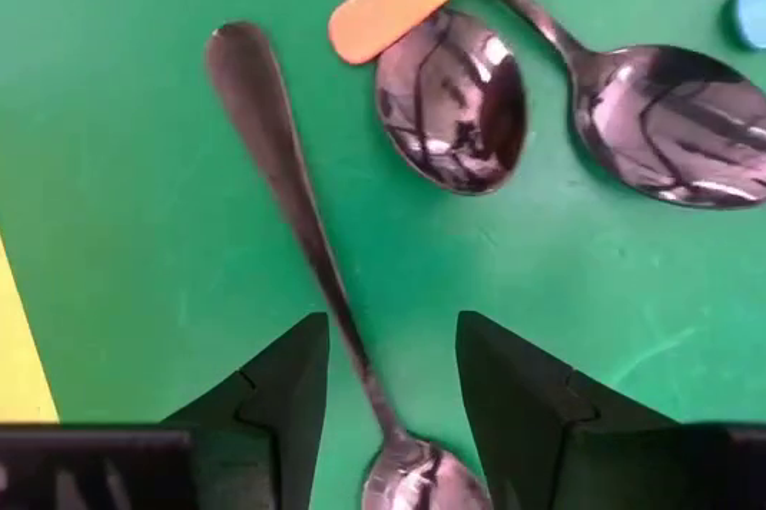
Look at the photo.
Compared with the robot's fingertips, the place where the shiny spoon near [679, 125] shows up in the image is higher.
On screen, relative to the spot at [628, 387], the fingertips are higher.
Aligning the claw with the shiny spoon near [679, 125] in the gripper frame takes 8.0 cm to the right and 4.5 cm up.
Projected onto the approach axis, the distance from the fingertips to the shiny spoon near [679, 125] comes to 3.3 cm.
